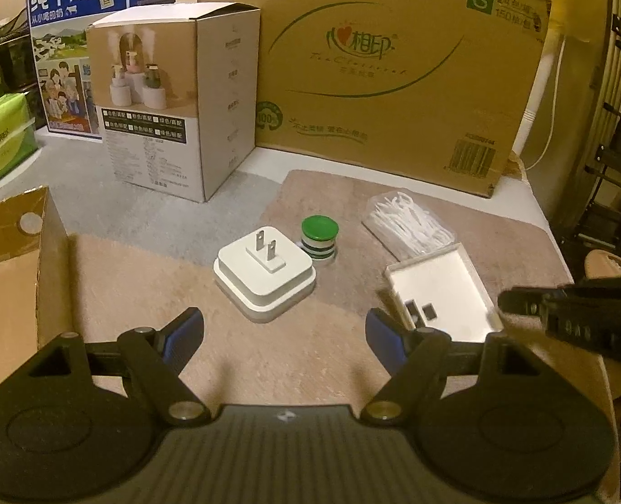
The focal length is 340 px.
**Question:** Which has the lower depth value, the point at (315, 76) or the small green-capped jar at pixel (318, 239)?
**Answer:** small green-capped jar at pixel (318, 239)

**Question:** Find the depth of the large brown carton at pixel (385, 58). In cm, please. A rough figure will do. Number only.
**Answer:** 31

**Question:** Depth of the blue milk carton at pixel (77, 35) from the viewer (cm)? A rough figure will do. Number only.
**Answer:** 28

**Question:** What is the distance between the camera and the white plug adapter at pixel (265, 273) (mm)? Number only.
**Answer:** 235

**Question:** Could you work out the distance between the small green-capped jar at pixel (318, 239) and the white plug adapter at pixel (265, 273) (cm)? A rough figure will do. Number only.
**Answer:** 5

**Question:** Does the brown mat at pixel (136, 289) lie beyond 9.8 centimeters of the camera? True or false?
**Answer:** true

